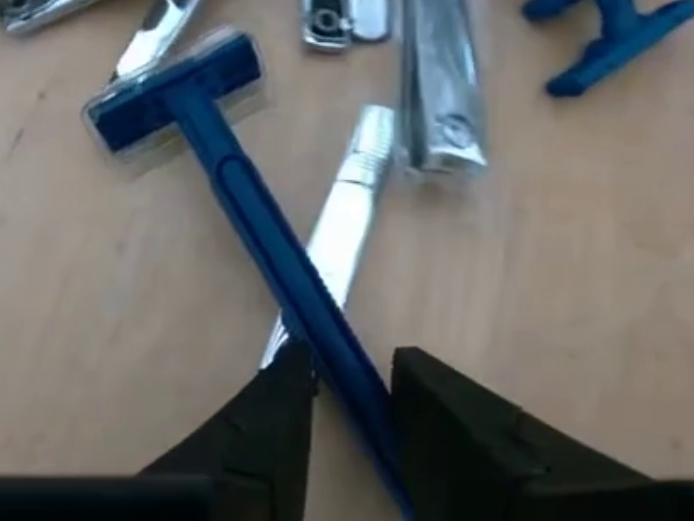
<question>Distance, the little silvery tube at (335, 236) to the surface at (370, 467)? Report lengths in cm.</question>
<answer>4.1 centimetres</answer>
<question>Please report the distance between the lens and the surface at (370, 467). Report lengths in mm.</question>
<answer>94 millimetres</answer>
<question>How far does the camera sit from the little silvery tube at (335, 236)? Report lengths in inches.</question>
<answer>4.0 inches</answer>
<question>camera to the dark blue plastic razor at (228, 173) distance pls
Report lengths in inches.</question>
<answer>3.8 inches</answer>
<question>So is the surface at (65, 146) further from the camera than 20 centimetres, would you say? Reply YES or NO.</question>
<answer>NO</answer>
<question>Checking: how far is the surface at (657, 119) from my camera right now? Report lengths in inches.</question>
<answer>4.6 inches</answer>
